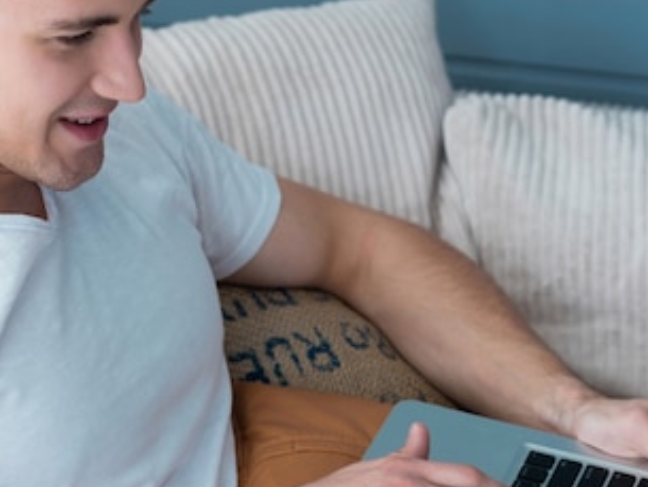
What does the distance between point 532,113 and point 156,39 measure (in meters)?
0.42

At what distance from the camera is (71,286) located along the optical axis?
4.72ft

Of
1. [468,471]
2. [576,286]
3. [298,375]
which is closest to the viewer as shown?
[468,471]

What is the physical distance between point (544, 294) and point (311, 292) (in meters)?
0.32

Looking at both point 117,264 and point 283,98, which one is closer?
point 117,264

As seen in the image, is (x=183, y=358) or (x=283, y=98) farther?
(x=283, y=98)

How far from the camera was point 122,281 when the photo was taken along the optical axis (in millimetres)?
1478

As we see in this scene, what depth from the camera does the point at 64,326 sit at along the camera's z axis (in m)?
1.41

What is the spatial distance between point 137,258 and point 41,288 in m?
0.11

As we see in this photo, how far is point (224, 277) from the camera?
5.74 feet

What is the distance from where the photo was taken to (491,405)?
67.8 inches

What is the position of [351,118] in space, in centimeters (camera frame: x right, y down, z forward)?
(3, -13, 199)

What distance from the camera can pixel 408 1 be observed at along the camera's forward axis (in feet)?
6.87

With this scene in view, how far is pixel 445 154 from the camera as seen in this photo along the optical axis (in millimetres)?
2071

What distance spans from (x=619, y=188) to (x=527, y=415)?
407 millimetres

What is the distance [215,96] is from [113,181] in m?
0.41

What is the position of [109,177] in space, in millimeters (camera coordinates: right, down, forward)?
(-175, -54, 1548)

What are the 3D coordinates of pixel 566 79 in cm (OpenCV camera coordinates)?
(29, -20, 229)

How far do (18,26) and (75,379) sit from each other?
0.27 metres

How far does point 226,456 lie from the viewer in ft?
5.16

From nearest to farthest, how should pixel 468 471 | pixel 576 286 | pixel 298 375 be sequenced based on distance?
pixel 468 471
pixel 298 375
pixel 576 286

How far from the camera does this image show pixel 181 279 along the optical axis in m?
1.53

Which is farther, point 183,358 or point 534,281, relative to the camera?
point 534,281
